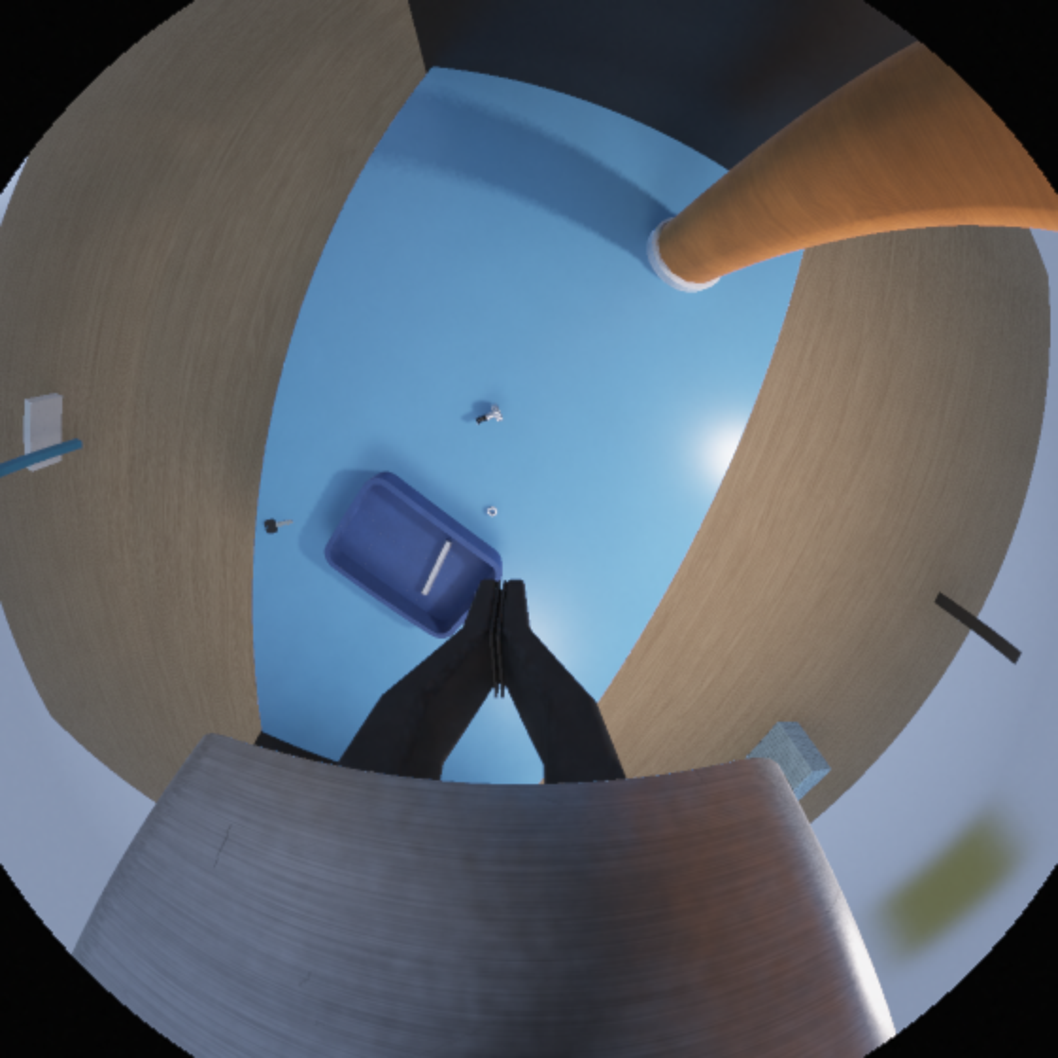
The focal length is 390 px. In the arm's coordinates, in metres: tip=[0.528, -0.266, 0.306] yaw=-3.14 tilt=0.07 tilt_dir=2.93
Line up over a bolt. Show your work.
Bolt: pixel (490, 414)
Where the gripper would land: (502, 456)
Gap right in the image ≈ -0.011 m
Gap up in the image ≈ 0.046 m
Image right, in the arm's axes = (cos(yaw), sin(yaw)) = (cos(-3.14), sin(-3.14)) = (-1.000, -0.002)
Image up, in the arm's axes = (-sin(yaw), cos(yaw)) = (0.002, -1.000)
Move = gap right × image right + gap up × image up = -0.011 × (-1.000, -0.002) + 0.046 × (0.002, -1.000) = (0.011, -0.046) m
Goal = tip + move = (0.528, -0.266) + (0.011, -0.046) = (0.539, -0.312) m
Length of the move = √(0.011² + (-0.046)²) = 0.047 m
Lined up before the move (within 0.02 m)? 0.047 ≥ 0.02, so no
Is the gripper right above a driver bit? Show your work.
Driver bit: pixel (437, 565)
Where the gripper would land: (502, 456)
Gap right in the image ≈ -0.079 m
Gap up in the image ≈ -0.121 m
Image right, in the arm's axes = (cos(yaw), sin(yaw)) = (cos(-3.14), sin(-3.14)) = (-1.000, -0.002)
Image up, in the arm's axes = (-sin(yaw), cos(yaw)) = (0.002, -1.000)
Move = gap right × image right + gap up × image up = -0.079 × (-1.000, -0.002) + (-0.121) × (0.002, -1.000) = (0.079, 0.121) m
Goal = tip + move = (0.528, -0.266) + (0.079, 0.121) = (0.607, -0.145) m
Length of the move = √(0.079² + 0.121²) = 0.145 m
Lined up (within 0.02 m)? 0.145 ≥ 0.02, so no
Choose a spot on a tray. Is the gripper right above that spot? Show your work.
Tray: pixel (409, 554)
Where the gripper would land: (502, 456)
Gap right in the image ≈ -0.113 m
Gap up in the image ≈ -0.109 m
Image right, in the arm's axes = (cos(yaw), sin(yaw)) = (cos(-3.14), sin(-3.14)) = (-1.000, -0.002)
Image up, in the arm's axes = (-sin(yaw), cos(yaw)) = (0.002, -1.000)
Move = gap right × image right + gap up × image up = -0.113 × (-1.000, -0.002) + (-0.109) × (0.002, -1.000) = (0.113, 0.109) m
Goal = tip + move = (0.528, -0.266) + (0.113, 0.109) = (0.641, -0.157) m
Length of the move = √(0.113² + 0.109²) = 0.157 m
Lined up (within 0.02 m)? 0.157 ≥ 0.02, so no
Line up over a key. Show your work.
Key: pixel (274, 526)
Where the gripper would land: (502, 456)
Gap right in the image ≈ -0.291 m
Gap up in the image ≈ -0.068 m
Image right, in the arm's axes = (cos(yaw), sin(yaw)) = (cos(-3.14), sin(-3.14)) = (-1.000, -0.002)
Image up, in the arm's axes = (-sin(yaw), cos(yaw)) = (0.002, -1.000)
Move = gap right × image right + gap up × image up = -0.291 × (-1.000, -0.002) + (-0.068) × (0.002, -1.000) = (0.291, 0.069) m
Goal = tip + move = (0.528, -0.266) + (0.291, 0.069) = (0.819, -0.197) m
Length of the move = √(0.291² + 0.069²) = 0.299 m
Lined up before the move (within 0.02 m)? 0.299 ≥ 0.02, so no
